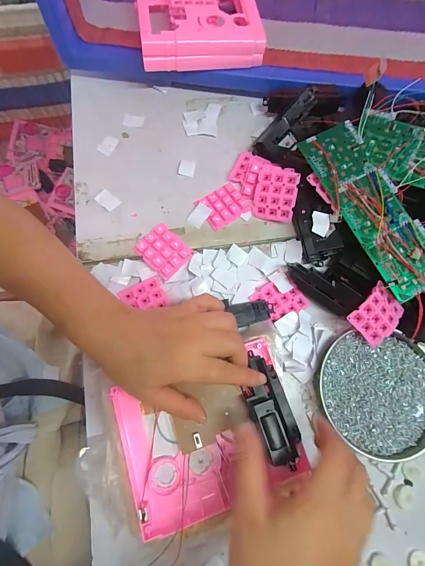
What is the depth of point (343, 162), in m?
0.344
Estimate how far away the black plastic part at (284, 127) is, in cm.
38.1
